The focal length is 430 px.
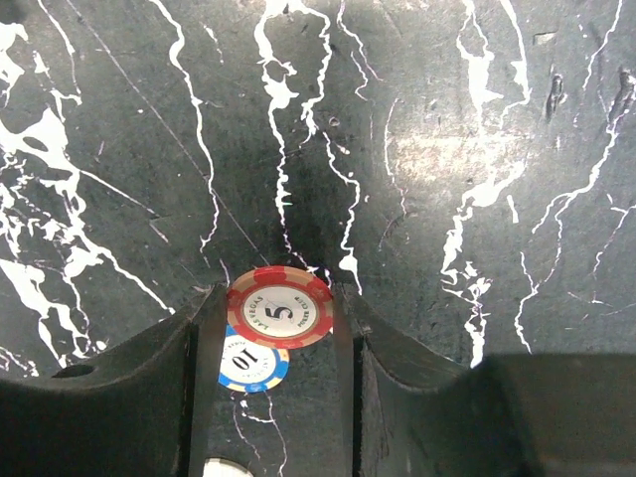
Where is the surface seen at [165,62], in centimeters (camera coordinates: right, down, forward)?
(-5.1, -5.9, 14.1)

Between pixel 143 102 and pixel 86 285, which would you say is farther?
pixel 86 285

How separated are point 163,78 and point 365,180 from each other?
0.08 meters

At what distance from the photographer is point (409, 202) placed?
160 mm

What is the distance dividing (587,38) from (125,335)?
209 mm

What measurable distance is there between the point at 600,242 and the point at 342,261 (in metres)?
0.10

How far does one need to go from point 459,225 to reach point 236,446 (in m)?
0.16

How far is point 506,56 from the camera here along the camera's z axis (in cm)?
13.7

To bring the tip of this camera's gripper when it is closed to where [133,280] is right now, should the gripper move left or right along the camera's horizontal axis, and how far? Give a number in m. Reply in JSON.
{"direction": "left", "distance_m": 0.065}

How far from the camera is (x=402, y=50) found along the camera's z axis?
0.451ft

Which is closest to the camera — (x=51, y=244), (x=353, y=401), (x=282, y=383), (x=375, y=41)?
(x=353, y=401)

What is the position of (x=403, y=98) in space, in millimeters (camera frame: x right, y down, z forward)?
(28, -46, 144)

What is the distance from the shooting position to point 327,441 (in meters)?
0.22

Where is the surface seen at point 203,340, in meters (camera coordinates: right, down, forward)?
(-0.028, 0.025, 0.105)

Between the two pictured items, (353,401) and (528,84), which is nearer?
(353,401)

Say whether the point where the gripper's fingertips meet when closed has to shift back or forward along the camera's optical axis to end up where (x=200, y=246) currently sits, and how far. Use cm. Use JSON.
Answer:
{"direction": "forward", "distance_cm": 2.3}

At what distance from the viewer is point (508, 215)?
0.526 ft

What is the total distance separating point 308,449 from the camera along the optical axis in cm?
22.1

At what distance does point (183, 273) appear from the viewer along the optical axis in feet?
0.58

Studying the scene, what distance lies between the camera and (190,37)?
13.8 centimetres

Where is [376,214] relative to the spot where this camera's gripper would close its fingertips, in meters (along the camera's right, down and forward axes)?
(0.035, -0.028, 0.014)

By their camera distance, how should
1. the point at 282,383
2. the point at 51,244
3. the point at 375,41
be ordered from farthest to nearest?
the point at 282,383, the point at 51,244, the point at 375,41

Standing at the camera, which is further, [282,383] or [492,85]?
[282,383]

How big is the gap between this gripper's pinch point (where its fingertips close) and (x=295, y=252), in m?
0.03

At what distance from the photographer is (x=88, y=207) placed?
0.544ft

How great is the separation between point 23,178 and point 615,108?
0.697ft

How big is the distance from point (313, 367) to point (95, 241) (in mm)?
108
